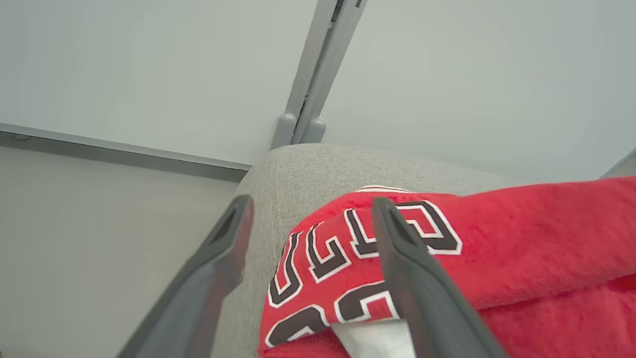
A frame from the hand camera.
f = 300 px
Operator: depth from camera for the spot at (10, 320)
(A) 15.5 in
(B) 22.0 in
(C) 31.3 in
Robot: A
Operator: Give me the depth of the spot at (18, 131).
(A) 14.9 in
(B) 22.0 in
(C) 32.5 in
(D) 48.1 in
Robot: B
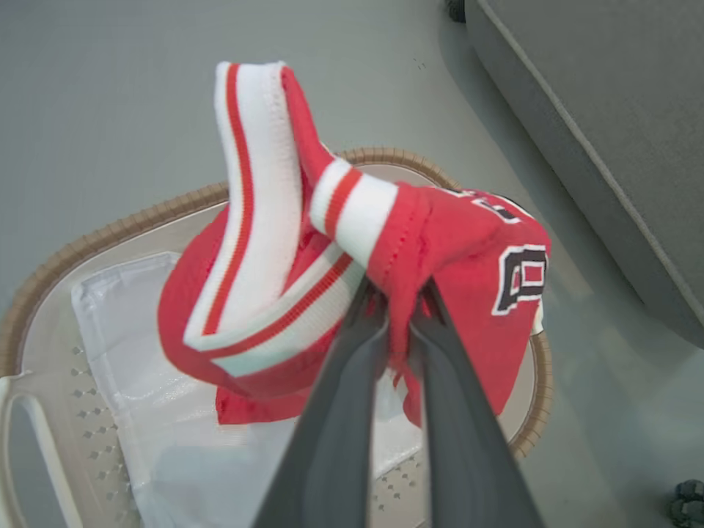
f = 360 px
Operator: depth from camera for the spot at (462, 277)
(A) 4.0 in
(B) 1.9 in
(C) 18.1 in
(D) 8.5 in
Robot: A
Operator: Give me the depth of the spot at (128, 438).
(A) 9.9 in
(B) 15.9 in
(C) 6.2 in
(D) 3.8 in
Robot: A
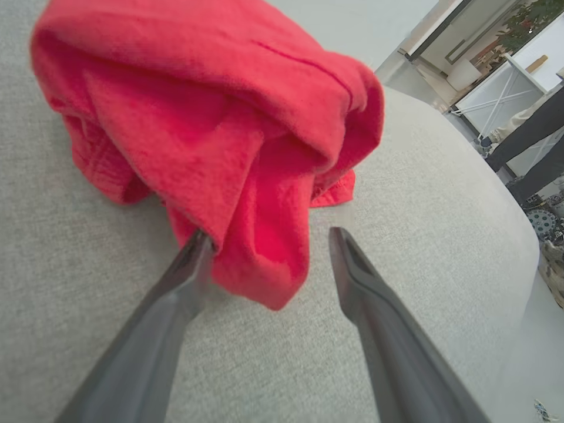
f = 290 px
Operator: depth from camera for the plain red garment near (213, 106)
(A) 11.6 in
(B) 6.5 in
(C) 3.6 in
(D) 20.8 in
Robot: C
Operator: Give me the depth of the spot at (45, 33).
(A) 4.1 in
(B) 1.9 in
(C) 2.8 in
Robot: C
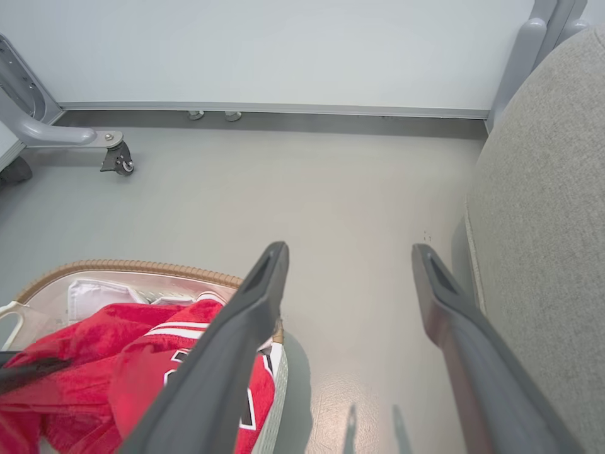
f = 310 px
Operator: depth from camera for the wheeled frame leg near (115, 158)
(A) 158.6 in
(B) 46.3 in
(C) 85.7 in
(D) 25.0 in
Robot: D
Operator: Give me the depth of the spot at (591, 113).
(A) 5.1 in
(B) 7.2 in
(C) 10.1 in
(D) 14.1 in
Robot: B
